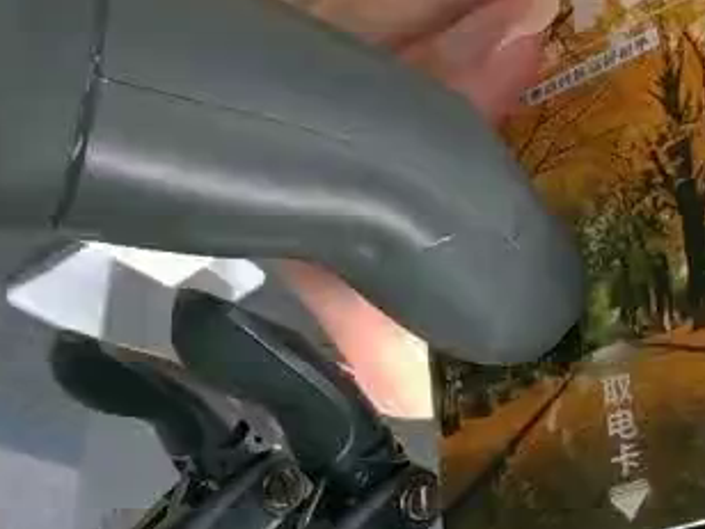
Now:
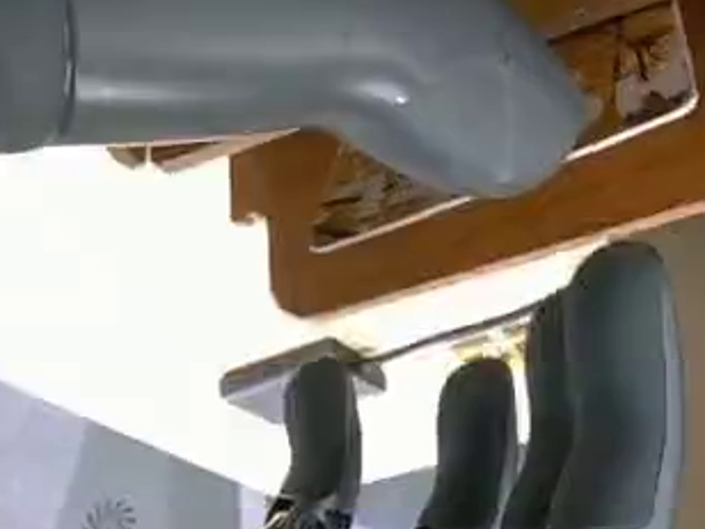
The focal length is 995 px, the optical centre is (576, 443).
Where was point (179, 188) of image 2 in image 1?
out of view
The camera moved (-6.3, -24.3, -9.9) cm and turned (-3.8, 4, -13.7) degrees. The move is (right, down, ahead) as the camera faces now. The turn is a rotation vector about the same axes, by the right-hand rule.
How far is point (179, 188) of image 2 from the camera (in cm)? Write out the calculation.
Same point in image 1: out of view, so can't triangulate
Depth ≈ 35.3 cm
